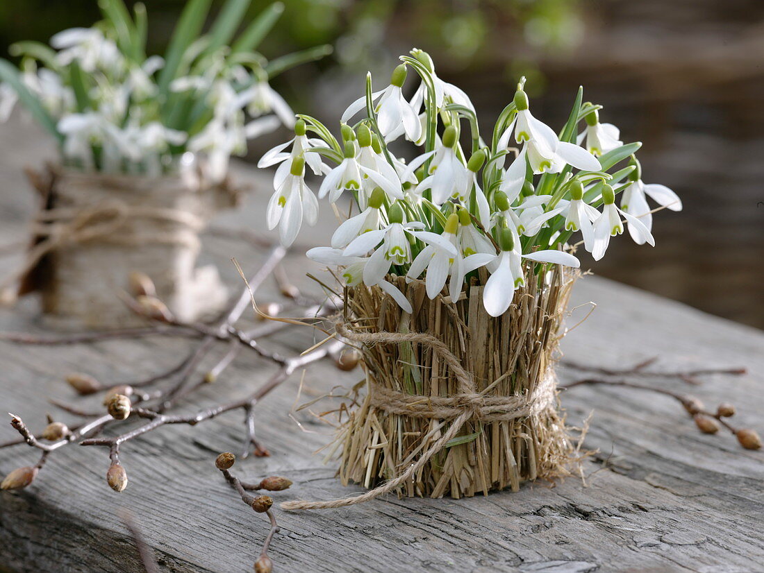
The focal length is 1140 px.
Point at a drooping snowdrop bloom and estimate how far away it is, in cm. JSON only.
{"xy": [544, 143], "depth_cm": 41.5}
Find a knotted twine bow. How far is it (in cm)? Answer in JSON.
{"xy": [435, 406], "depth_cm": 44.6}
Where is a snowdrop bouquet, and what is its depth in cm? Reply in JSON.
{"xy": [460, 190], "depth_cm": 40.9}
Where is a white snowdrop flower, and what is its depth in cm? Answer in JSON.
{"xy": [514, 272], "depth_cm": 41.2}
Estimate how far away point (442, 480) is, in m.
0.462
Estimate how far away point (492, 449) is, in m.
0.461
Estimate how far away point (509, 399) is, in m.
0.451
